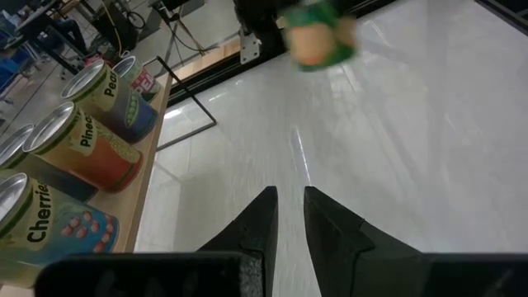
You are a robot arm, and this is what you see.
The small can seen at column 70, row 140 is approximately 59 mm in width.
In the real scene, the silver-topped can seen at column 129, row 68 and the small can seen at column 70, row 140 are separated by 167 mm, point to point.
The silver-topped can seen at column 129, row 68 has a depth from the camera of 393 mm.
